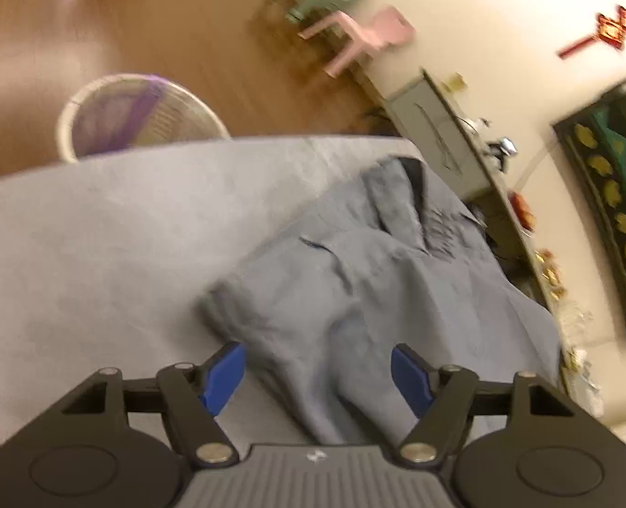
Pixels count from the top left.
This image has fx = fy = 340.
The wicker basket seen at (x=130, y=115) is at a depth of 19.0 in.
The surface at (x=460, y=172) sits 57.9 in from the camera.
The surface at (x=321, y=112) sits 58.1 in from the camera.
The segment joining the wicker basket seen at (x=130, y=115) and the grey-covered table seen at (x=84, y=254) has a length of 17.2 in.
